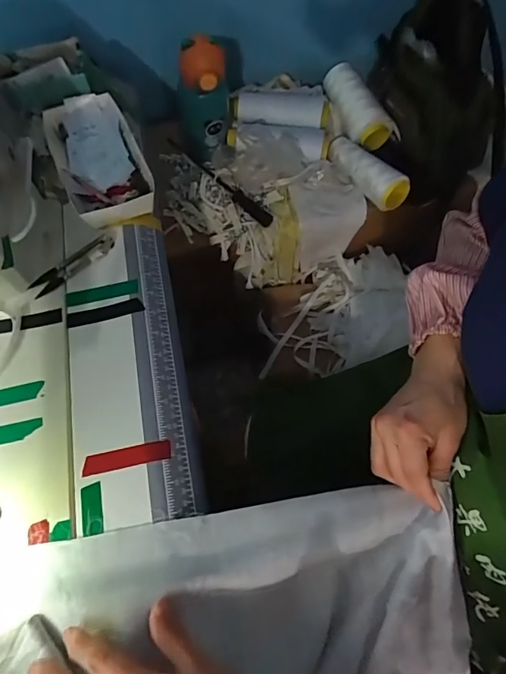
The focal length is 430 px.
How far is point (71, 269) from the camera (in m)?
0.478
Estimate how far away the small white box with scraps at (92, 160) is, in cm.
53.1
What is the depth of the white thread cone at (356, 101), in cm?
80.2
